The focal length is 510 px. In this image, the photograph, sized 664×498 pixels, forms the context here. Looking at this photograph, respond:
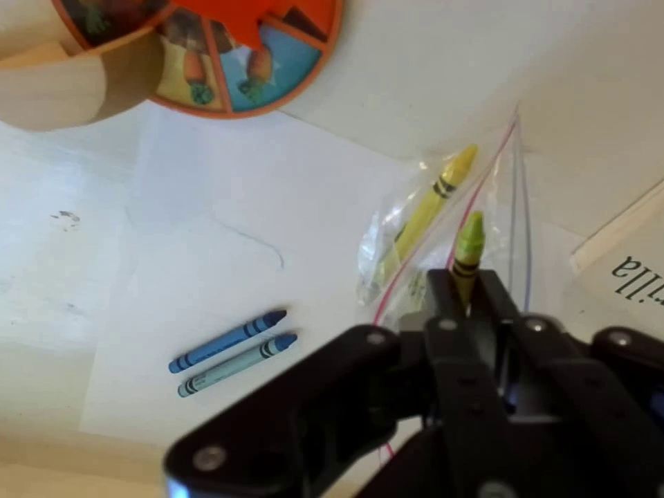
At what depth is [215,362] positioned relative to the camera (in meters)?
0.305

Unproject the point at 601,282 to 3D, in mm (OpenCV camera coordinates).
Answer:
(131, 16, 238)

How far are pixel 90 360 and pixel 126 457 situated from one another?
0.113 metres

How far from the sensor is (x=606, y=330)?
4.77 inches

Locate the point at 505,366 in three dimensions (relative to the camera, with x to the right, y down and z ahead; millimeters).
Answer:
(45, 31, 129)

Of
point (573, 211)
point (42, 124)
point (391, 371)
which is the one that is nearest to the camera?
point (391, 371)

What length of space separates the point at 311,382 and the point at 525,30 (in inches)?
5.79

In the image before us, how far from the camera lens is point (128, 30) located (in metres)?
0.181

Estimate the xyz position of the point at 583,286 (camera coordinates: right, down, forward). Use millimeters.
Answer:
(132, 20, 257)

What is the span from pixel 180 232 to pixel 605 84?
0.192 m

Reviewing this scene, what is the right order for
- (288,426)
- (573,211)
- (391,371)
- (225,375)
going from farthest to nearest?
(225,375) → (573,211) → (391,371) → (288,426)

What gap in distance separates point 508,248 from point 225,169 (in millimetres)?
137

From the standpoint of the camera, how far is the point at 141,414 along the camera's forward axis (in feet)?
1.135

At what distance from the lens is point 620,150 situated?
205 millimetres

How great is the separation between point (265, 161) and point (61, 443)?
0.282 meters

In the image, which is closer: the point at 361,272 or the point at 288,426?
the point at 288,426

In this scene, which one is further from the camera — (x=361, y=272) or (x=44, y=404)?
(x=44, y=404)

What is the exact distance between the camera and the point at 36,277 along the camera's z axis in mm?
266

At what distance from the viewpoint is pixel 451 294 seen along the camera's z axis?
146 mm

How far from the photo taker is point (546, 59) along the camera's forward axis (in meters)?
0.183

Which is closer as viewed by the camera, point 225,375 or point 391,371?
point 391,371

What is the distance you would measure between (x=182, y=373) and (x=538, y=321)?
0.245 meters

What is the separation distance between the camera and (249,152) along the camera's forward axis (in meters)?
0.214
